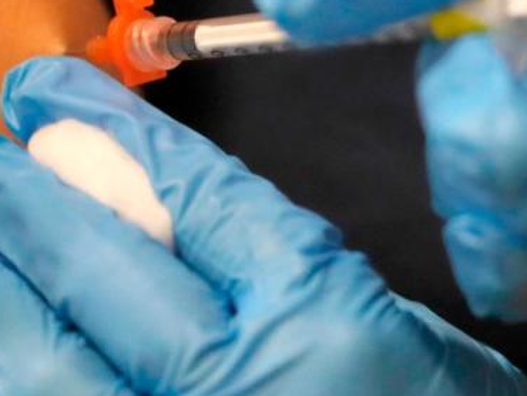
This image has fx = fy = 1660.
Longest side of the white cotton ball at pixel 103,174 — how long (millimeters)? Leave out the unit. 35
Can you estimate how far the white cotton ball at pixel 103,174 is from the syringe at pixel 268,36 (millimeters)? Leave out the unit. 51
At what distance from the camera does the white cotton ball at pixel 103,174 appear (millimeters)? Leave out the unit. 353
